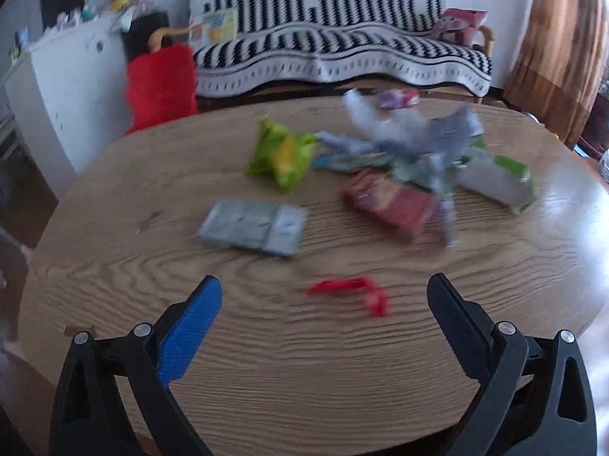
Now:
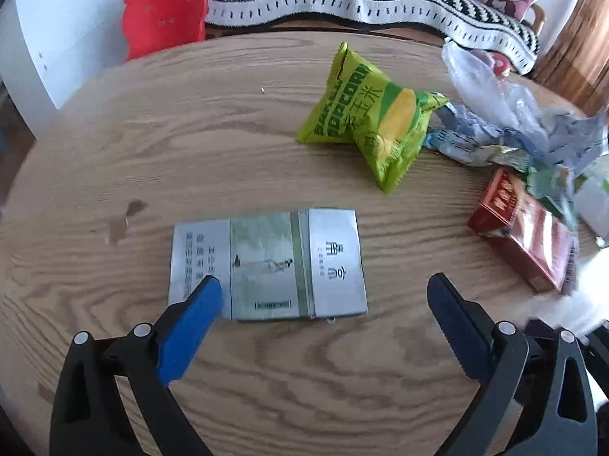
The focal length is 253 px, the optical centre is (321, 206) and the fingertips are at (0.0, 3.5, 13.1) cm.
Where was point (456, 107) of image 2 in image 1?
[337, 137]
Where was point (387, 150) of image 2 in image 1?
[283, 171]
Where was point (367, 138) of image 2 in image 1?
[271, 166]
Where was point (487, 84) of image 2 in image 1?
[371, 117]
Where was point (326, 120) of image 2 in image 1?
[254, 160]
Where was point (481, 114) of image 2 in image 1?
[370, 137]
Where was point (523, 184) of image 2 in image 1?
[387, 174]
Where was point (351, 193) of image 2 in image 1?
[272, 195]
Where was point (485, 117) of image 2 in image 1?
[371, 138]
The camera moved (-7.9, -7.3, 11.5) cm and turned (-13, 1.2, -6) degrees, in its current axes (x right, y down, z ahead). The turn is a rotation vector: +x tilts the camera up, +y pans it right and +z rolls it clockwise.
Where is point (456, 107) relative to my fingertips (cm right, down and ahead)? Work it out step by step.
Same point in image 1: (337, 137)
Lens distortion: too large to triangulate
Estimated depth: about 16.3 cm
Right of the camera: about 10.3 cm
Down from the camera: about -7.5 cm
Offset = (right, down, depth) - fingertips = (10.3, -7.5, 16.3) - (0.0, 3.5, 13.1) = (10.3, -11.0, 3.2) cm
Between the fingers? no
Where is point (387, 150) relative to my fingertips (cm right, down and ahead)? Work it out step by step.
Same point in image 1: (283, 171)
Lens distortion: small
With the camera's turn undone = (283, 171) rotated by (13, -1.2, 6) degrees = (282, 105)
Parallax in x = 282 - 387 = -105 px
Pixels from centre = 282 - 321 = -39 px
Depth = (focal length * move right - pixels from centre * move ahead) / parallax = (253 * (-7.9) - (-39) * 11.5) / (-105) = (-1998.7 - (-448.5)) / (-105) = -1550.2 / (-105) = 14.8 cm
Right of the camera: about 4.0 cm
Down from the camera: about -3.4 cm
Offset = (right, down, depth) - fingertips = (4.0, -3.4, 14.8) - (0.0, 3.5, 13.1) = (4.0, -6.9, 1.7) cm
Between the fingers? no
